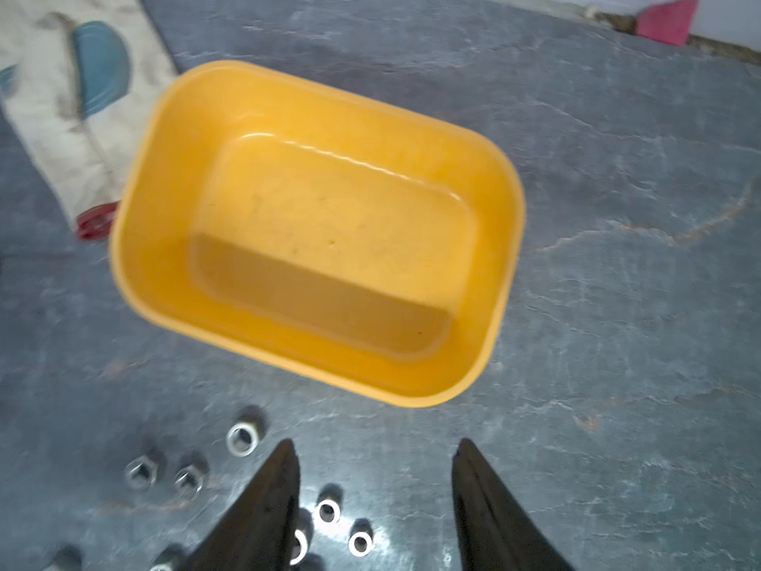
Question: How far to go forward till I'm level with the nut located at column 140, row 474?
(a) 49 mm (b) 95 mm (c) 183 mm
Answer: (b)

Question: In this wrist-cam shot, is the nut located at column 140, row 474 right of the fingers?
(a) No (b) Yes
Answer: (a)

